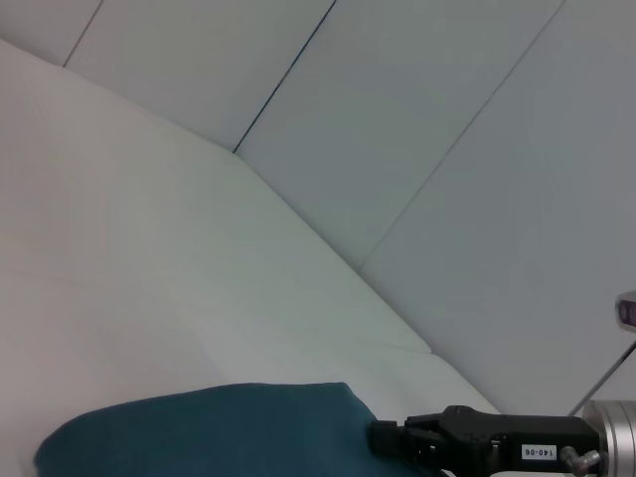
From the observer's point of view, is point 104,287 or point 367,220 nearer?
point 104,287

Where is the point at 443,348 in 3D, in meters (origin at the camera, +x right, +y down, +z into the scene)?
(0.199, 0.159, 0.912)

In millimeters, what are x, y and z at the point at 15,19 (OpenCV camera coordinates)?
(-406, -307, 839)

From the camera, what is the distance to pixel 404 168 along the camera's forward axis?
1.013 metres

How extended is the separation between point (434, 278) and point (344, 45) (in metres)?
0.484

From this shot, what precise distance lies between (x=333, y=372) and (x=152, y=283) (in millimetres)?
194

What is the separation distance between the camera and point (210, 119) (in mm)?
1153

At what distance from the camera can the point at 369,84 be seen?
1087mm

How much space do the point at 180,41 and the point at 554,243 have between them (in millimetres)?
670

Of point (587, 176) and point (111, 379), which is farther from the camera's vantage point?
point (587, 176)

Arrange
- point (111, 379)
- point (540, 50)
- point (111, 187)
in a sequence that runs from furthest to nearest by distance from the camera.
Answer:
1. point (540, 50)
2. point (111, 187)
3. point (111, 379)

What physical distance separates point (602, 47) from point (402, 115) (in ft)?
1.025

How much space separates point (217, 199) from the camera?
0.842m

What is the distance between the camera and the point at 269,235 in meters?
0.861

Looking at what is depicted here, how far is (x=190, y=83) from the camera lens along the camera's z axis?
3.534 ft

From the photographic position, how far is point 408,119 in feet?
3.368

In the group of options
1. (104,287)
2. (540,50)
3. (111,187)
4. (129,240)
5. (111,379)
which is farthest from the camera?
(540,50)

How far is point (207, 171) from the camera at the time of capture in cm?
95.5

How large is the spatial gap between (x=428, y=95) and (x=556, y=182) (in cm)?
26.3

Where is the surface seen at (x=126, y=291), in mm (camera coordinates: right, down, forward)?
(-137, 37, 451)

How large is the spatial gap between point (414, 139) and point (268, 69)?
0.339 meters

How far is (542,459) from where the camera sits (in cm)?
41.1

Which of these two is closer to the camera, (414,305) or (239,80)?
(414,305)
